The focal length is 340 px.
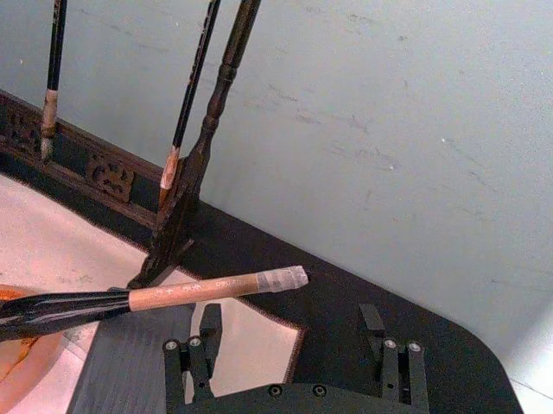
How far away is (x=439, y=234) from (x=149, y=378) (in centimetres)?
36.7

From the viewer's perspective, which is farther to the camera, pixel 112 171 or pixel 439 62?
pixel 439 62

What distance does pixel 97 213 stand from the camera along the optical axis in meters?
0.376

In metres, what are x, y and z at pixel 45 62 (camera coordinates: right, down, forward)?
(-0.337, -0.213, 0.495)

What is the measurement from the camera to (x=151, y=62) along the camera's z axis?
0.451 m

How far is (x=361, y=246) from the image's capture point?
0.460 m

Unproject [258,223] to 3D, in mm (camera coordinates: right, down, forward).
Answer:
(-23, 24, 491)

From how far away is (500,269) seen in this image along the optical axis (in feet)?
1.381

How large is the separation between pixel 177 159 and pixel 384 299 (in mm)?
317

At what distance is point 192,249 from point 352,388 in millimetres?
219

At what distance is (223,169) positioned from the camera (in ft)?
1.565

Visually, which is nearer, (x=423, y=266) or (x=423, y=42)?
(x=423, y=42)

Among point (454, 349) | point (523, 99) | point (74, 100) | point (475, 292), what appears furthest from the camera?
point (74, 100)

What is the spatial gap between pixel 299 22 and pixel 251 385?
14.70 inches

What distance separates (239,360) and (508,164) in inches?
13.93

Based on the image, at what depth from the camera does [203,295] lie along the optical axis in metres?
0.216

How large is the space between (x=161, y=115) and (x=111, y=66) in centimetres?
9.5

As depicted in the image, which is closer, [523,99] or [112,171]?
[112,171]

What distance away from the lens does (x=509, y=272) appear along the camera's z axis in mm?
420

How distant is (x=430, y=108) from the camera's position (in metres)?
0.380

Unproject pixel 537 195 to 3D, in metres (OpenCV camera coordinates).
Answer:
(0.297, -0.014, 0.381)

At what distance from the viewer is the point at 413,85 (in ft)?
1.235

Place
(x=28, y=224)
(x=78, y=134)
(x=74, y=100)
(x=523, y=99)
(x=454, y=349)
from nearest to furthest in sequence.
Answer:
(x=78, y=134), (x=28, y=224), (x=523, y=99), (x=454, y=349), (x=74, y=100)
